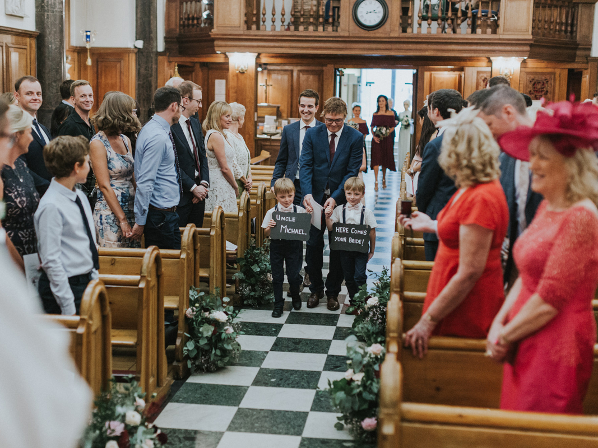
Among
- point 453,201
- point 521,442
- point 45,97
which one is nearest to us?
point 521,442

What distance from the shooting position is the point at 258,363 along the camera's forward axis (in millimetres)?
4171

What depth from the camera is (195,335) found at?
3988 millimetres

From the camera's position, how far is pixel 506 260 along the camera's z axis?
2609 mm

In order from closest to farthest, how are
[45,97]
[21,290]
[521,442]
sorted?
[21,290] < [521,442] < [45,97]

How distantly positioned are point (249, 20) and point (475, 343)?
12371 mm

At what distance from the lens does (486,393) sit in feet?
7.57

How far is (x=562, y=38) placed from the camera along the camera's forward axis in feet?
46.1

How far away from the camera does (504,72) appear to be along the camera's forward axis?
13628 mm

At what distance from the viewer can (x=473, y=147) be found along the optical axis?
2.27 m

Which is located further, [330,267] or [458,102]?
[330,267]

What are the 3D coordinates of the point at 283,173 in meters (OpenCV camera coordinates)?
(-0.14, -0.45, 5.73)

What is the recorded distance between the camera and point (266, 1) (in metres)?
15.1

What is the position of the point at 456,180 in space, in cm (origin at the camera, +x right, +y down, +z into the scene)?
(58, -16, 236)

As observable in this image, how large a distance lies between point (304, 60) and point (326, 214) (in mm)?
9949

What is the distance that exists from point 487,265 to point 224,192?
3858 mm

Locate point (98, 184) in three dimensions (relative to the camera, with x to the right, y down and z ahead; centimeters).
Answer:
(-127, -25, 404)

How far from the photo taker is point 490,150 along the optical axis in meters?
2.28

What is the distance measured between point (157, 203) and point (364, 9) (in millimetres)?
10171

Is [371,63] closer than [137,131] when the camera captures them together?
No

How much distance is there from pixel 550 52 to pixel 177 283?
40.6 feet

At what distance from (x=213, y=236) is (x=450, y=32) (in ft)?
33.7

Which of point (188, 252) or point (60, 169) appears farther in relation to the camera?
point (188, 252)
